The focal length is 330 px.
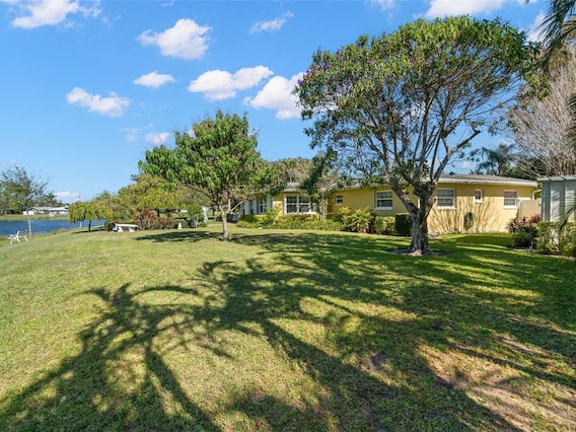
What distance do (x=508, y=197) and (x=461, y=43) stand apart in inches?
586

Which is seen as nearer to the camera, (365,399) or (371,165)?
(365,399)

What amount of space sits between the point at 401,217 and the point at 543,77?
29.8ft

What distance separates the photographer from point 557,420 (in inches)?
101

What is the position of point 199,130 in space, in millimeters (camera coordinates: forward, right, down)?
(13227, -3572, -3450)

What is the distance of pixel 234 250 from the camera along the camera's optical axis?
11109mm

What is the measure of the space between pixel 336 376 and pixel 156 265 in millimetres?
6507

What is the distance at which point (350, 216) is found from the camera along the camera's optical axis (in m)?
19.6

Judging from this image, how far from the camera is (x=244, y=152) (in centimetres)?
1295

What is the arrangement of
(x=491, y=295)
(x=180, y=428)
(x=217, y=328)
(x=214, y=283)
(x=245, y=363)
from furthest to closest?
(x=214, y=283) > (x=491, y=295) > (x=217, y=328) > (x=245, y=363) > (x=180, y=428)

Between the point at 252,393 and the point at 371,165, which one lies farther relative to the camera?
the point at 371,165

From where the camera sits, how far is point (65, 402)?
298 centimetres

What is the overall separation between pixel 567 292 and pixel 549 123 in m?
12.0

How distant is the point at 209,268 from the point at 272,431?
5.93 m

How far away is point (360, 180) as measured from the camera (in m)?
10.6

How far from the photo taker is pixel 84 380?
330cm

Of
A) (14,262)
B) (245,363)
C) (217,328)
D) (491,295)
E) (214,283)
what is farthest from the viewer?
(14,262)

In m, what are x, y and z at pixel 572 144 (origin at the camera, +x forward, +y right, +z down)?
(5.86, 5.07, -1.27)

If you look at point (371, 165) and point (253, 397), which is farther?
point (371, 165)

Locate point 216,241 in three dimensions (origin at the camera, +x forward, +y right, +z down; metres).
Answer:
(13.99, -3.04, 1.10)

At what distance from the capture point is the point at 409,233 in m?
16.4

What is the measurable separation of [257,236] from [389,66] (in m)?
10.5

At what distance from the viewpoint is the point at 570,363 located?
11.0 feet
